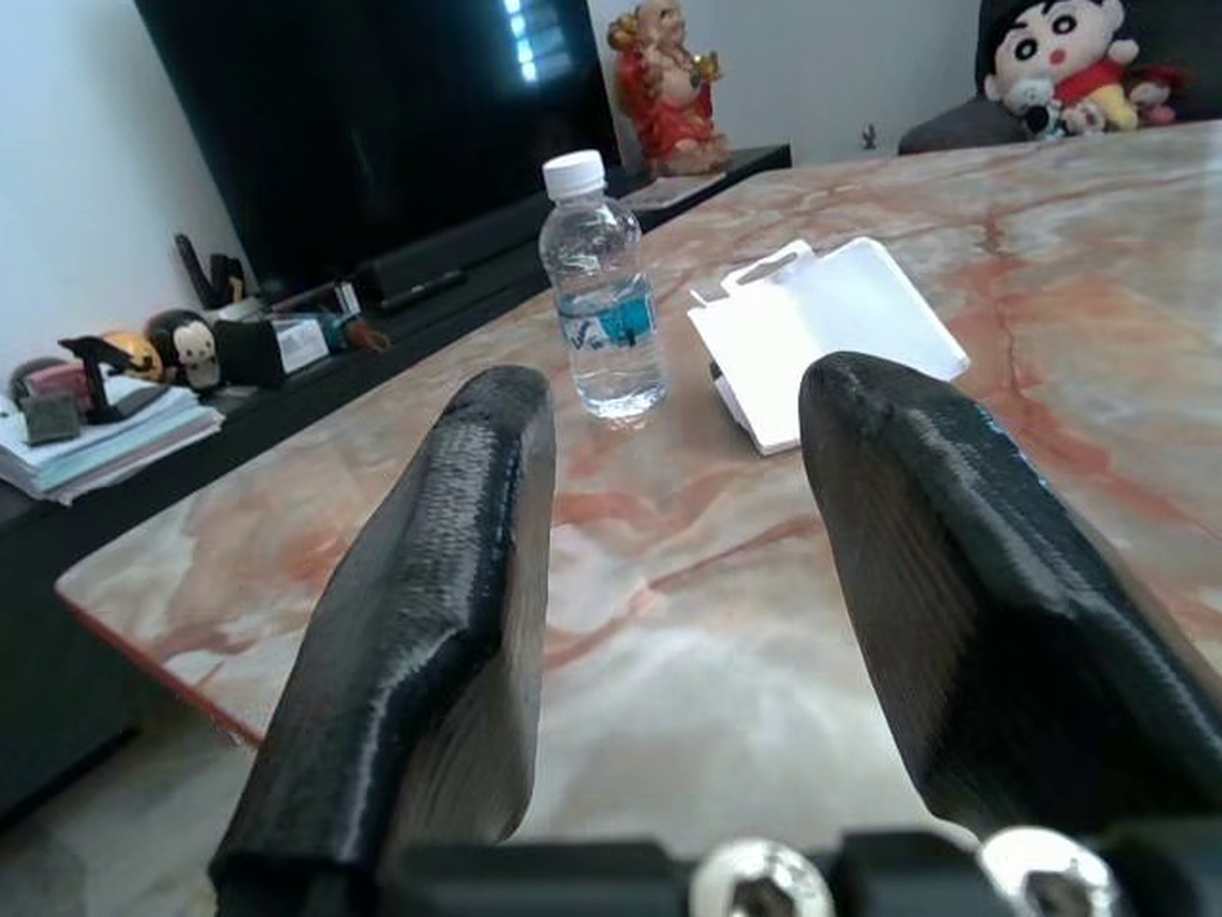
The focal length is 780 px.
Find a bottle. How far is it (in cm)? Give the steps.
Location: (592, 234)
Edges: (573, 153), (625, 420)
Span in pixels = sqrt((625 - 573)^2 + (420 - 153)^2) = 272 px
True span: about 13.6 cm
Distance = focal length * true span / span in pixels = 780 * 13.6 / 272 = 39.0 cm
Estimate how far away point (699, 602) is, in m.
0.266
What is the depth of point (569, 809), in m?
0.203
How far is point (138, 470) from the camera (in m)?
0.996
